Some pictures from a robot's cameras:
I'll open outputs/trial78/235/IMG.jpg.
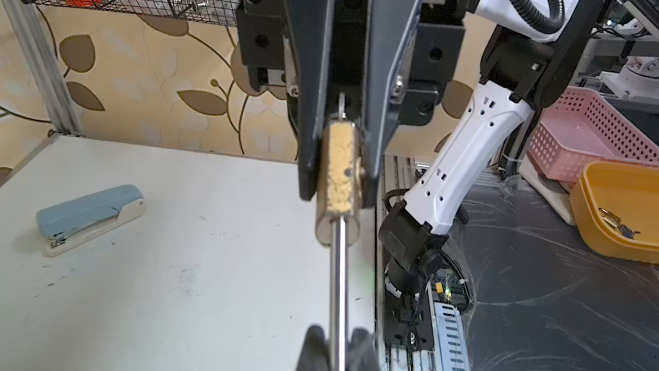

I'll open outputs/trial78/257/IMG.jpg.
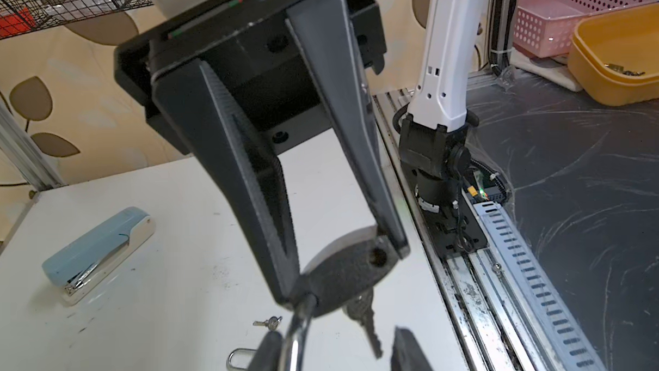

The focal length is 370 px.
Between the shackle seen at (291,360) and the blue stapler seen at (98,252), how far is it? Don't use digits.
Fifty-nine centimetres
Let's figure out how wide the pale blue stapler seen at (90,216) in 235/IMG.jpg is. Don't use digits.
Seven centimetres
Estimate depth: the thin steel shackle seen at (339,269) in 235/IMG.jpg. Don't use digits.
Nine centimetres
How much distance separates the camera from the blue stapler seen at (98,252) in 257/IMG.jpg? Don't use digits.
Fifty-four centimetres
